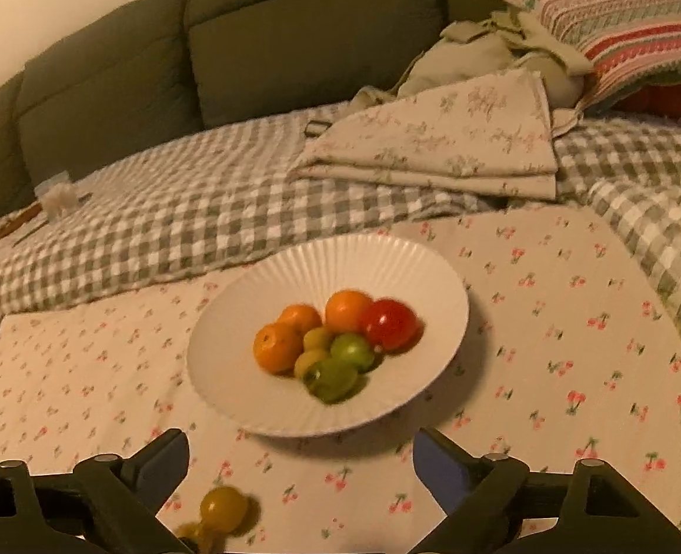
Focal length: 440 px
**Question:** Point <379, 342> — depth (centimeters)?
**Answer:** 29.7

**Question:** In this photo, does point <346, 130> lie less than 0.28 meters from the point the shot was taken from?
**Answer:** nope

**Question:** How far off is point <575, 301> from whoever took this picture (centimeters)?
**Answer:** 30.3

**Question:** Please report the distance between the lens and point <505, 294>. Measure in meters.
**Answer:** 0.343

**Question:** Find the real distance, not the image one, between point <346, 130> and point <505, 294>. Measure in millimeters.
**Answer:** 350

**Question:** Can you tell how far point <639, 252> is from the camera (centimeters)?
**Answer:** 30.7

